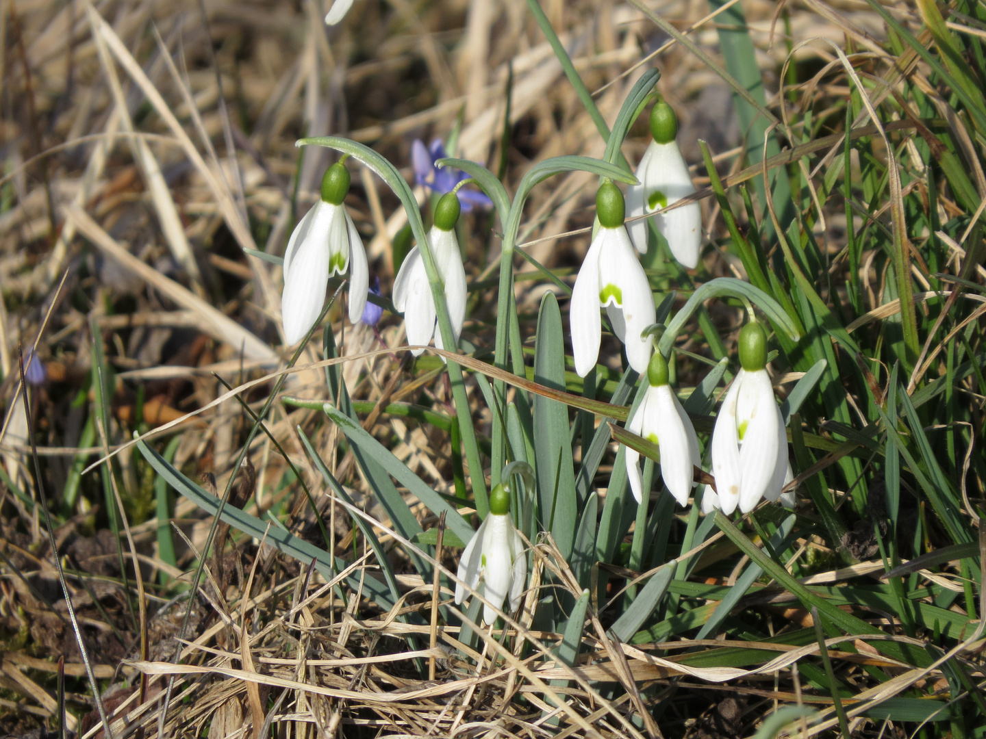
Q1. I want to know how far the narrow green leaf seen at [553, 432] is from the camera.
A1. 16.4 centimetres.

